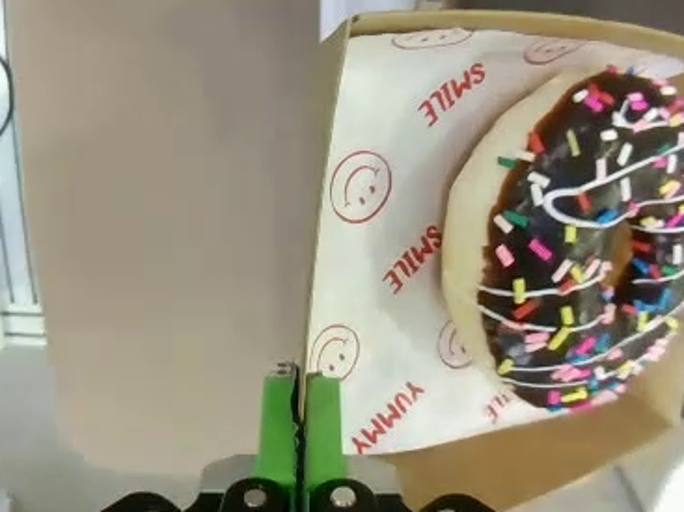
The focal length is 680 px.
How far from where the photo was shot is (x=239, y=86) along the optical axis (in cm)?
52.4

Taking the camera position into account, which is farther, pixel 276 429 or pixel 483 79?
pixel 483 79

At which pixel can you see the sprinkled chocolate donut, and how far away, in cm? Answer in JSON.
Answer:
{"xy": [599, 233], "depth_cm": 14.8}

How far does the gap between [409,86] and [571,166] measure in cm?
4.2

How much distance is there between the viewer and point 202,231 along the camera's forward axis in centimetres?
57.5

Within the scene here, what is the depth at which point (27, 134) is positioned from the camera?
0.525 meters

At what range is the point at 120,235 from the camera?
1.873 feet

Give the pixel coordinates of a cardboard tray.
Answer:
[366, 308]

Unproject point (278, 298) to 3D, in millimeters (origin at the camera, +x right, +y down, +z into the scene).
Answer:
(-57, 39, 607)

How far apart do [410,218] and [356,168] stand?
0.019 m

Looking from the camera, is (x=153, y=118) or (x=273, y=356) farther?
(x=273, y=356)

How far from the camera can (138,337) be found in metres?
0.615

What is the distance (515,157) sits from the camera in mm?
146

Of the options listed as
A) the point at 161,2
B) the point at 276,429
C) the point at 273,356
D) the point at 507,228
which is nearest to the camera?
the point at 276,429

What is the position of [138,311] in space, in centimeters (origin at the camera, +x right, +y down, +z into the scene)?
(-18.7, 5.3, 60.4)

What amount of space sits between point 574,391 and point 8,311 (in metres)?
0.756

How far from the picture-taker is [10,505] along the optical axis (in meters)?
1.864

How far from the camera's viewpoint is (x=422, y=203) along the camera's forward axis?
16.4cm

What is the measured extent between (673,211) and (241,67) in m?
0.420
